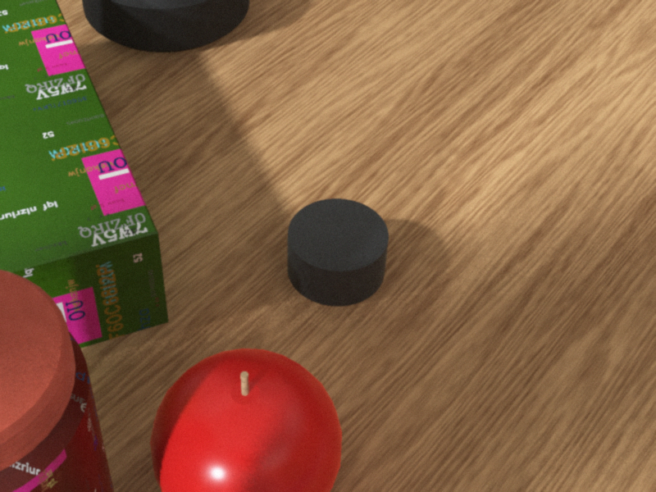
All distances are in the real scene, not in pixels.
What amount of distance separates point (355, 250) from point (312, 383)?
3.87 inches

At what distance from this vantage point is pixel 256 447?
350 mm

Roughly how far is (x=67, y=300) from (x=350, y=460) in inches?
5.03

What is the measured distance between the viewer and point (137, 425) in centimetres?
42.2

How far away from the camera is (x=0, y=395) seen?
0.932 ft

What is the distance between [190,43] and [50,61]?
0.11 metres

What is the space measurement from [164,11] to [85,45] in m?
0.06

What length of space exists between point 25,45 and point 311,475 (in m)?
0.26

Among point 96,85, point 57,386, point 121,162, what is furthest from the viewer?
point 96,85

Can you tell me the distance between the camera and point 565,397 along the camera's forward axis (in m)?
0.44

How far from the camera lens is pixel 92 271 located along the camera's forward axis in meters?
0.42

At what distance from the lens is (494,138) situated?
54.8cm

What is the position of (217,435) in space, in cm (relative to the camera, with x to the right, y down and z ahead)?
(-3.6, 6.2, 35.1)

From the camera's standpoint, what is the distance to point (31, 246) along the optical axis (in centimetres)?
40.9

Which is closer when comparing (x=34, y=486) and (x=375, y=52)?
(x=34, y=486)

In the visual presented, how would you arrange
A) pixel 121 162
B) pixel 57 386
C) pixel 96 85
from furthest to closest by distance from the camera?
pixel 96 85 → pixel 121 162 → pixel 57 386

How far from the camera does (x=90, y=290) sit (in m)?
0.42

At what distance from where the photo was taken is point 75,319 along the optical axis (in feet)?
1.42

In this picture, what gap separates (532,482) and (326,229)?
0.453 feet

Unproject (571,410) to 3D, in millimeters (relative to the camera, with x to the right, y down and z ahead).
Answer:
(99, 67, 434)

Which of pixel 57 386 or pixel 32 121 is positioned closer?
pixel 57 386

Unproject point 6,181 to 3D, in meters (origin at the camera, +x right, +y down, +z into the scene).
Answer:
(-0.130, -0.026, 0.432)

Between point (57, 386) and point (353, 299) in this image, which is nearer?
point (57, 386)
